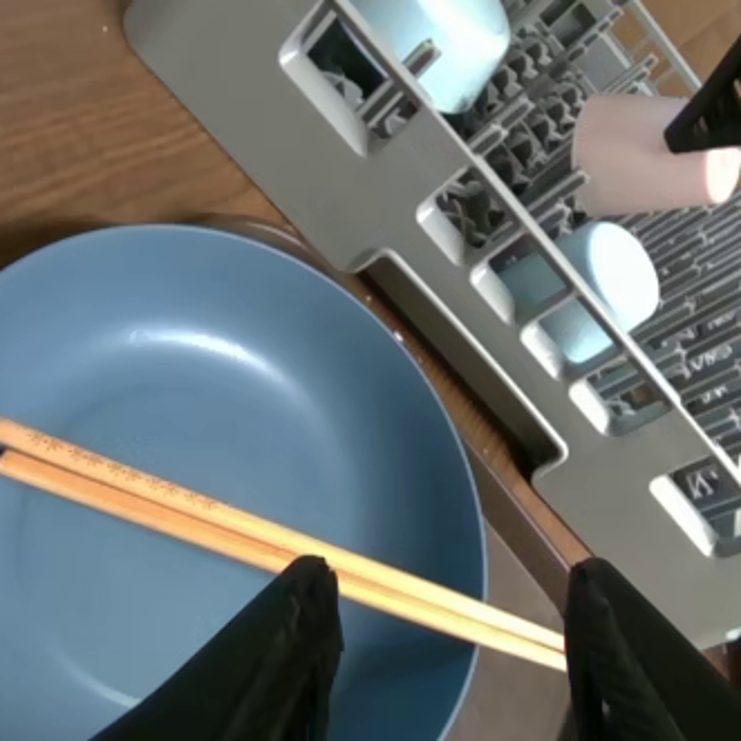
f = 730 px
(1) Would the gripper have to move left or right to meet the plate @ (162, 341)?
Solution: Left.
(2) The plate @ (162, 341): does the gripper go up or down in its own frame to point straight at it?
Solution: Down.
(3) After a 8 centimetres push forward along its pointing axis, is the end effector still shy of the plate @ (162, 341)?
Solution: Yes.
